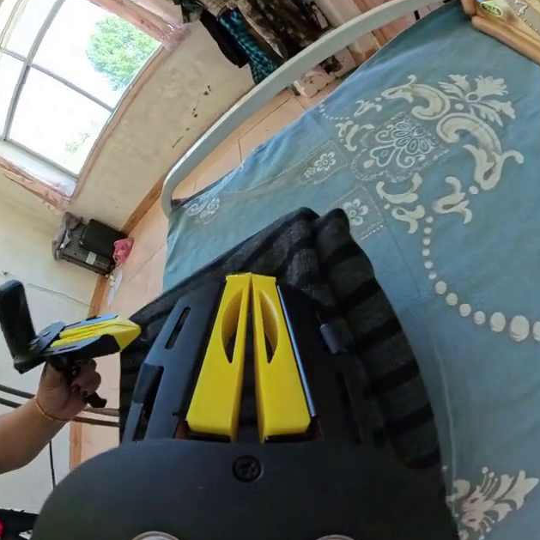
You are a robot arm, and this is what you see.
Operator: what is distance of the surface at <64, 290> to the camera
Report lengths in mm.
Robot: 2327mm
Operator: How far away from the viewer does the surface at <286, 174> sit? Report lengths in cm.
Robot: 33.7cm
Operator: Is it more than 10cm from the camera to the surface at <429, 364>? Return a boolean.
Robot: True
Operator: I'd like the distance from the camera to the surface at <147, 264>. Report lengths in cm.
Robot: 203.4cm
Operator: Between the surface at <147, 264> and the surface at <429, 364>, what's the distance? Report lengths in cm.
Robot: 226.4cm
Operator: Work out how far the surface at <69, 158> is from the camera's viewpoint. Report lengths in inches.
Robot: 80.4in
